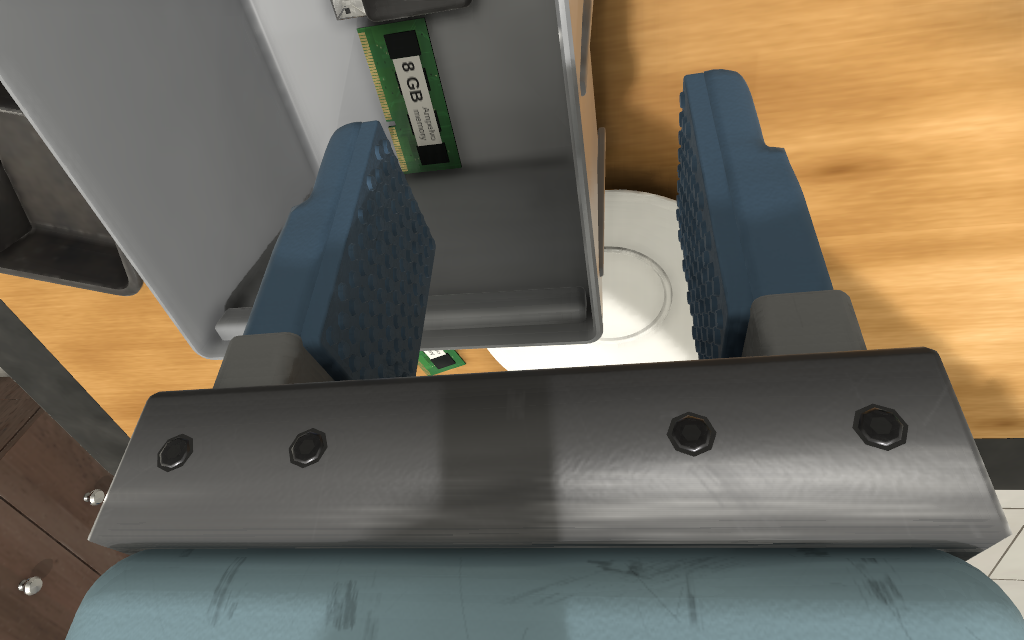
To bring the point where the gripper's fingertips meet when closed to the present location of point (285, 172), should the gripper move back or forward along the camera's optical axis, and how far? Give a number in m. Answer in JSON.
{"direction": "forward", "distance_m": 0.151}

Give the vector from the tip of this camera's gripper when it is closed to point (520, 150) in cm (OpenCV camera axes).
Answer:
(-0.2, -4.9, 15.6)

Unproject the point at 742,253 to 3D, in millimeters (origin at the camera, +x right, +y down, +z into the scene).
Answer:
(31, -9, 82)

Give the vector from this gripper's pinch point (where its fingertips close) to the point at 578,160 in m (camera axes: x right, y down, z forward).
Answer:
(0.011, -0.009, 0.025)

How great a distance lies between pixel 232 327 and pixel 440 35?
14.6 cm

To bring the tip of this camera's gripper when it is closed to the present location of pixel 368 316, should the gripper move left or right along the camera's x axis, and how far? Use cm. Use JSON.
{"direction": "left", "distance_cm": 3.1}

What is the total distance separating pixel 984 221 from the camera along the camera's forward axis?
11.14 inches

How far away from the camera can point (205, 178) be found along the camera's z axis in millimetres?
227

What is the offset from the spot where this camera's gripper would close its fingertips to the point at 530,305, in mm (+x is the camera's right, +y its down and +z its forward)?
(0, 26, 73)

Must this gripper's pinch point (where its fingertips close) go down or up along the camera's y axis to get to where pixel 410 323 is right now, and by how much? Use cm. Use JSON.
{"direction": "down", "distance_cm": 3.2}

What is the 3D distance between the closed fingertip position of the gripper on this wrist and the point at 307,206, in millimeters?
48

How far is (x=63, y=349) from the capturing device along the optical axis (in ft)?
1.419

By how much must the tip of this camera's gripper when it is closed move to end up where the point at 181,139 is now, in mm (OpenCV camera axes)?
(-125, -34, 89)

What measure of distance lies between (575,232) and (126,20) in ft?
0.551

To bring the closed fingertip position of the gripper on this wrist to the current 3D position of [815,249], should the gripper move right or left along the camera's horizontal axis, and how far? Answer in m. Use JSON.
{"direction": "right", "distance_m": 0.034}

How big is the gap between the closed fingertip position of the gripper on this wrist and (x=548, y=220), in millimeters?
122

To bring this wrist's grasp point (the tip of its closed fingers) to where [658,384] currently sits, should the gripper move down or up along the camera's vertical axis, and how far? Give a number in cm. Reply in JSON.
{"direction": "down", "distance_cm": 3.8}

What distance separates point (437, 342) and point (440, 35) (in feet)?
0.447

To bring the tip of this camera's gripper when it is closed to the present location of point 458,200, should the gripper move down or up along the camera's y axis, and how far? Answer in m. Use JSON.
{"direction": "up", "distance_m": 0.023}

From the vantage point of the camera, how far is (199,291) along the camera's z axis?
0.222m
